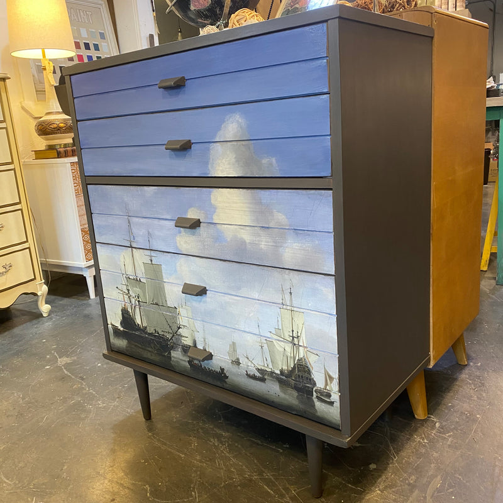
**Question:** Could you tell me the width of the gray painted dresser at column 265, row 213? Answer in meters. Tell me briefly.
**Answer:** Somewhere near 0.82 metres.

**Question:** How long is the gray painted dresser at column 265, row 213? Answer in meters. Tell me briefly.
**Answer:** Estimated 1.15 metres.

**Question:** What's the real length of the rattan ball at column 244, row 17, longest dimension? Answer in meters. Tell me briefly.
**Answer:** That's around 0.08 metres.

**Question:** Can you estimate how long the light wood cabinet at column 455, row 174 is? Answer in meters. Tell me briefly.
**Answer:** About 0.98 metres.

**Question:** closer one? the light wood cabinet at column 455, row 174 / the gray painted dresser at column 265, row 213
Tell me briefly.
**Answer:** The closer one is the gray painted dresser.

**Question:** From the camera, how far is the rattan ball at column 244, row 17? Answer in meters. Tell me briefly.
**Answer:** 2.01 metres.

